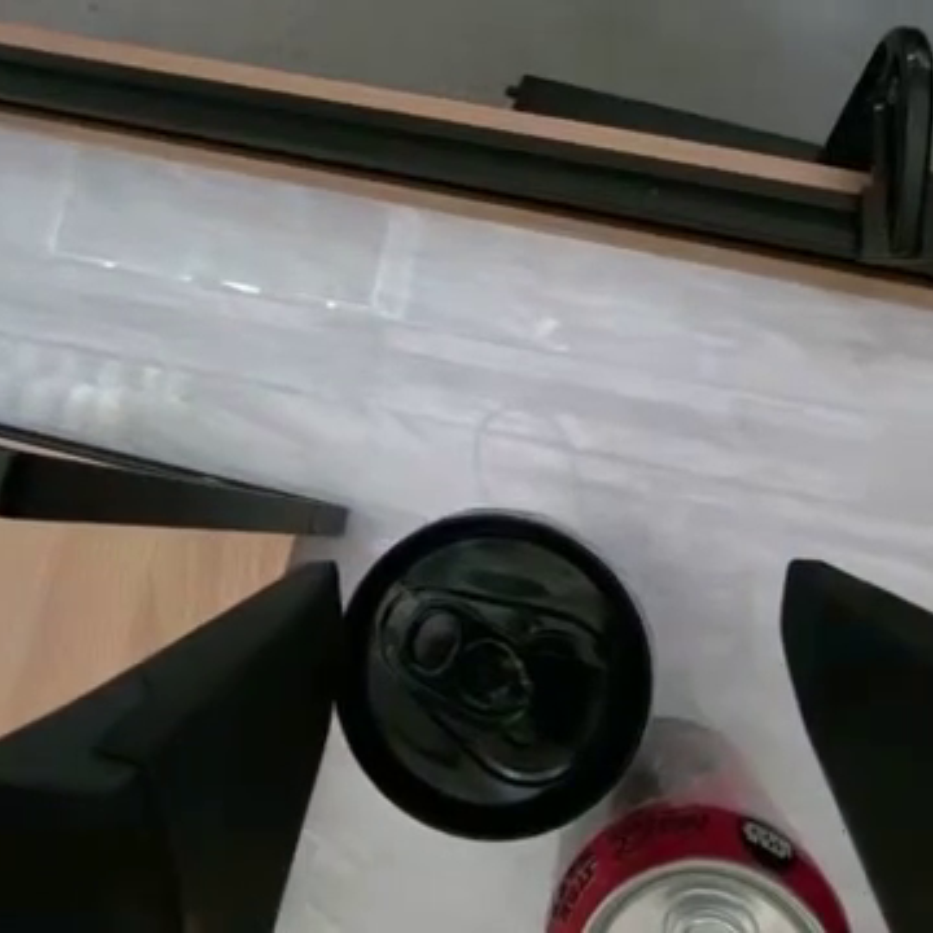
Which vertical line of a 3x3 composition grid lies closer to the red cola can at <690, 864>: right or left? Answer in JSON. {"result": "right"}
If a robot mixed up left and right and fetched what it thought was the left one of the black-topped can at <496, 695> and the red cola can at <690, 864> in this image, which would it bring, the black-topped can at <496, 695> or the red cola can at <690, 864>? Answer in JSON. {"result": "the red cola can"}
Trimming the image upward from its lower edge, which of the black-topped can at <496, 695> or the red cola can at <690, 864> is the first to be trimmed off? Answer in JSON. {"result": "the red cola can"}
